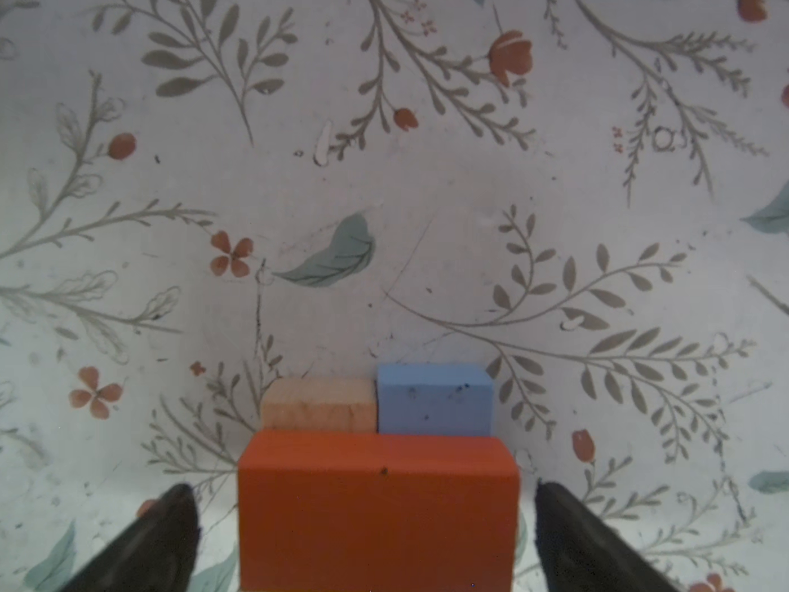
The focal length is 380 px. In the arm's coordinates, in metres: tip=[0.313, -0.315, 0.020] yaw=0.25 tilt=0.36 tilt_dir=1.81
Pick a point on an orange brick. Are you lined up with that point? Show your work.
Orange brick: pixel (375, 510)
Where the gripper would land: (367, 507)
Offset right in the picture ~ 0.002 m
Offset up in the picture ~ 0.007 m
Picture right, in the arm's axes = (cos(yaw), sin(yaw)) = (cos(0.25), sin(0.25)) = (0.969, 0.247)
Picture up, in the arm's axes = (-sin(yaw), cos(yaw)) = (-0.247, 0.969)
Move = offset right * picture right + offset up * picture up = 0.002 * (0.969, 0.247) + 0.007 * (-0.247, 0.969) = (0.000, 0.007) m
Target = tip + move = (0.313, -0.315) + (0.000, 0.007) = (0.313, -0.308) m
Distance to move = sqrt(0.000**2 + 0.007**2) = 0.007 m
Lined up (within 0.02 m)? 0.007 < 0.02, so yes
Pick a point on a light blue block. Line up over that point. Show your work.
Light blue block: pixel (434, 399)
Where the gripper would land: (367, 507)
Offset right in the picture ~ 0.017 m
Offset up in the picture ~ 0.025 m
Picture right, in the arm's axes = (cos(yaw), sin(yaw)) = (cos(0.25), sin(0.25)) = (0.969, 0.247)
Picture up, in the arm's axes = (-sin(yaw), cos(yaw)) = (-0.247, 0.969)
Move = offset right * picture right + offset up * picture up = 0.017 * (0.969, 0.247) + 0.025 * (-0.247, 0.969) = (0.010, 0.028) m
Target = tip + move = (0.313, -0.315) + (0.010, 0.028) = (0.323, -0.287) m
Distance to move = sqrt(0.010**2 + 0.028**2) = 0.030 m
Lined up already (within 0.02 m)? 0.030 >= 0.02, so no
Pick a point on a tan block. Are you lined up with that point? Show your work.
Tan block: pixel (317, 405)
Where the gripper would land: (367, 507)
Offset right in the picture ~ -0.012 m
Offset up in the picture ~ 0.024 m
Picture right, in the arm's axes = (cos(yaw), sin(yaw)) = (cos(0.25), sin(0.25)) = (0.969, 0.247)
Picture up, in the arm's axes = (-sin(yaw), cos(yaw)) = (-0.247, 0.969)
Move = offset right * picture right + offset up * picture up = -0.012 * (0.969, 0.247) + 0.024 * (-0.247, 0.969) = (-0.018, 0.020) m
Target = tip + move = (0.313, -0.315) + (-0.018, 0.020) = (0.295, -0.295) m
Distance to move = sqrt((-0.018)**2 + 0.020**2) = 0.027 m
Lined up (within 0.02 m)? 0.027 >= 0.02, so no
